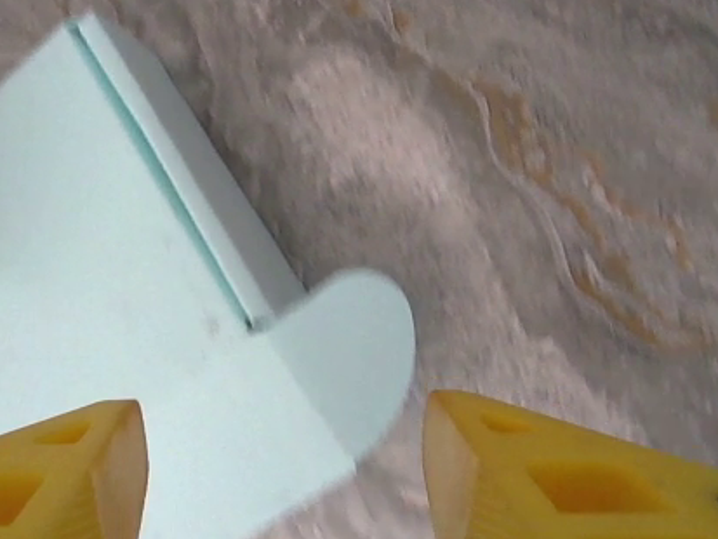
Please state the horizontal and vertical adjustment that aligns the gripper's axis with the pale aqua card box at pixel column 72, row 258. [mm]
left 56, down 28

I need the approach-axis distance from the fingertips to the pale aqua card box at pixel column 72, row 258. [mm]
87

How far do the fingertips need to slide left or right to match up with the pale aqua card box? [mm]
left 56

